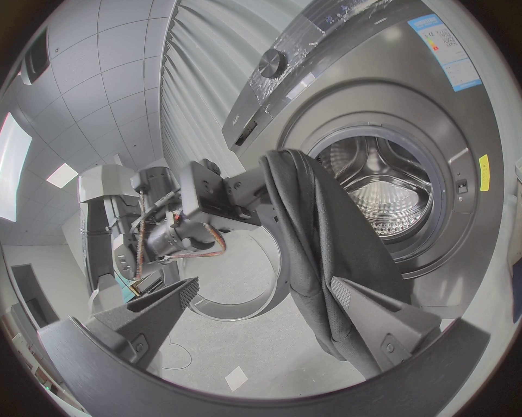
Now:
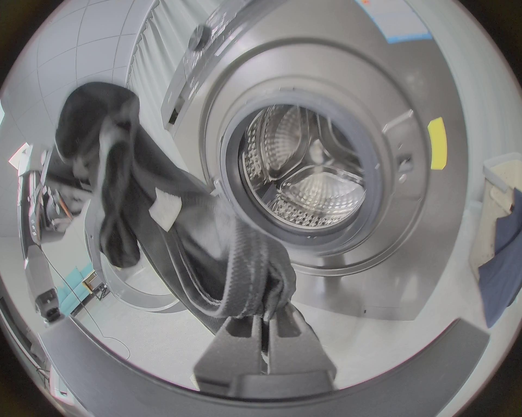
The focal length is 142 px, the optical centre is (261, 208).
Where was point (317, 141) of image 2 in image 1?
[373, 149]
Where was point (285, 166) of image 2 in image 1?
[343, 174]
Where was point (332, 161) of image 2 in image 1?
[387, 168]
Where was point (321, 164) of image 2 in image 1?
[378, 172]
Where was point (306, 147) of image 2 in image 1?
[364, 157]
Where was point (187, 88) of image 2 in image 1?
[261, 112]
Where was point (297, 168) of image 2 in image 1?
[355, 177]
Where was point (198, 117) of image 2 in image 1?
[274, 141]
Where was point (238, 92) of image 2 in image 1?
[321, 120]
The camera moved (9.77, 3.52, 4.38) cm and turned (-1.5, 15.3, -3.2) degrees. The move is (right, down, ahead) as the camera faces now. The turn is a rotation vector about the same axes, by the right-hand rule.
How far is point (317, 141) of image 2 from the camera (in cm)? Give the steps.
Match in image 1: (373, 149)
Lens distortion: too large to triangulate
Depth: about 41.8 cm
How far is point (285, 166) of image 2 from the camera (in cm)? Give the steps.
Match in image 1: (343, 174)
Lens distortion: too large to triangulate
Depth: about 55.6 cm
